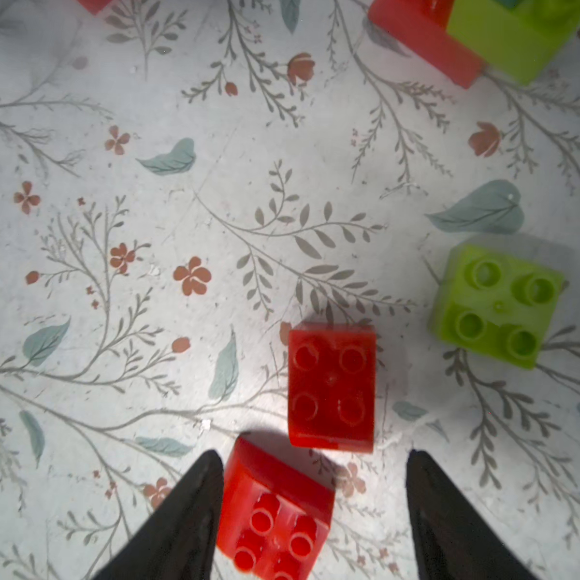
> Is the red curved lego brick at <275, 513> at a distance of at most 30 millimeters from the gripper's fingertips, in a straight line? Format: JSON
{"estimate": false}
> Straight-line from the fingertips, is the red square brick at <331, 387> at most 70 millimeters away? Format: JSON
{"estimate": true}
